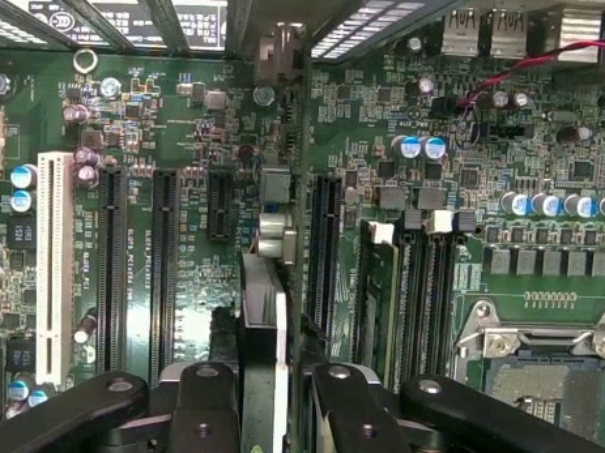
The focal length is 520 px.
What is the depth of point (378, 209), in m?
0.203
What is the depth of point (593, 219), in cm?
20.6
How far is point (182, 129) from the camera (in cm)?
19.8
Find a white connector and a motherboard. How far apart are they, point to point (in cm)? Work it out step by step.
White connector: at (55, 213), depth: about 18.7 cm
Motherboard: at (471, 244), depth: about 20.5 cm
Difference across the image: about 16.1 cm
Depth difference = 20.5 - 18.7 = 1.8 cm
Distance = sqrt(difference across the image^2 + depth difference^2) = sqrt(16.1^2 + 1.8^2) = 16.2 cm
